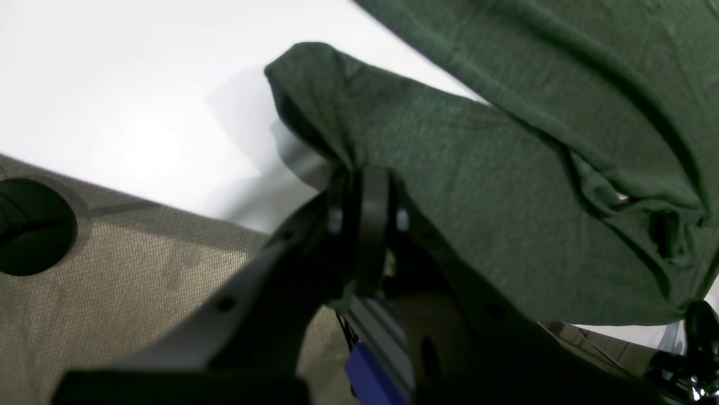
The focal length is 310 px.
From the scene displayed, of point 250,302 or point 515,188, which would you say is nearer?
point 250,302

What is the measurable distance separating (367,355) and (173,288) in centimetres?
60.4

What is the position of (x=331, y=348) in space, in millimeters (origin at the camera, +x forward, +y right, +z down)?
(1015, -113, 475)

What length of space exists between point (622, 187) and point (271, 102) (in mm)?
270

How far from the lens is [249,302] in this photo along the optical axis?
0.205 ft

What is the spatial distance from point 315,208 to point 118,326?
90.1 centimetres

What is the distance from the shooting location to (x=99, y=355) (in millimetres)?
721

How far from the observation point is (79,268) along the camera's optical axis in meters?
0.669

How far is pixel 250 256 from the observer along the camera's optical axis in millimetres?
812

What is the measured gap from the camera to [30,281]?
0.639m

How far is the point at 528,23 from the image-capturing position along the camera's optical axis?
0.632 ft

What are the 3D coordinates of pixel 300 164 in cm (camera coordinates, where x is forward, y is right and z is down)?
(14.2, -3.0, -1.9)

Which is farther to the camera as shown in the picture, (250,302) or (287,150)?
(287,150)

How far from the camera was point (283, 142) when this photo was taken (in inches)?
5.46

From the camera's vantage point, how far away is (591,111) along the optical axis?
221 millimetres

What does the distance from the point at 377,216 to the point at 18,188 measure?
840 millimetres

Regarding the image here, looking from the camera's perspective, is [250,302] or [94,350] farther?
[94,350]

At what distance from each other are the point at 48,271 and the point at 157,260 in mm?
205

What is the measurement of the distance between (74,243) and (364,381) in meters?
0.707

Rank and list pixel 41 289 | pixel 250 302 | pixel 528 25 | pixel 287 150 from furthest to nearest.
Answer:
1. pixel 41 289
2. pixel 528 25
3. pixel 287 150
4. pixel 250 302

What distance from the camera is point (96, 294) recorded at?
0.694 metres

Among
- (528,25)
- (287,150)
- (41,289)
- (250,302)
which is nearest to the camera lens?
(250,302)

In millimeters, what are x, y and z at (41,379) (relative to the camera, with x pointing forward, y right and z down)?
(683, -746, 400)
